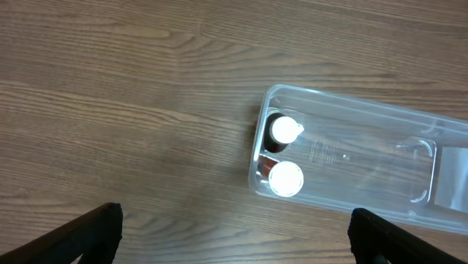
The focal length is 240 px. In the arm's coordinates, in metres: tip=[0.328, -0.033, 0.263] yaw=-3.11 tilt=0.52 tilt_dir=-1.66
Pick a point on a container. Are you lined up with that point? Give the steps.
Container: at (377, 154)
Where the gripper would land: (222, 165)
Gap right in the picture ≈ 0.250 m
Gap up in the picture ≈ 0.018 m
Picture right, in the arm's axes = (cos(yaw), sin(yaw)) = (cos(-3.11), sin(-3.11)) = (-1.000, -0.032)
Picture up, in the arm's axes = (-sin(yaw), cos(yaw)) = (0.032, -1.000)
Move = gap right * picture right + gap up * picture up = 0.250 * (-1.000, -0.032) + 0.018 * (0.032, -1.000) = (-0.249, -0.026) m
Target = tip + move = (0.328, -0.033) + (-0.249, -0.026) = (0.079, -0.059) m
Length of the move = sqrt((-0.249)^2 + (-0.026)^2) = 0.250 m
Lined up (within 0.02 m)? 0.250 >= 0.02, so no
